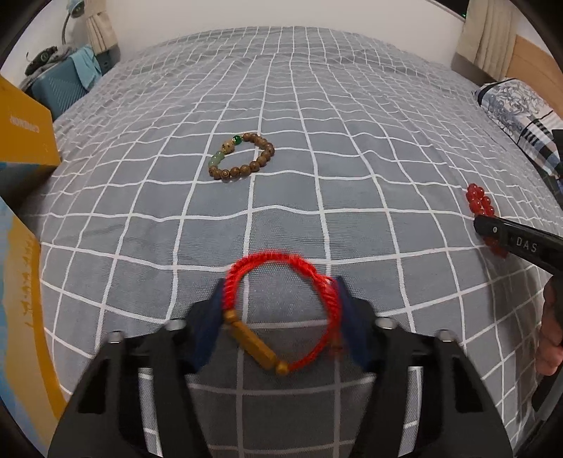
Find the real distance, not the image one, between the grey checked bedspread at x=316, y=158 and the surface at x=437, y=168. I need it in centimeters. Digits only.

14.8

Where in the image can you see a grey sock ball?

Grey sock ball not visible

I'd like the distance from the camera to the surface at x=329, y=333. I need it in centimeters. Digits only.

10.2

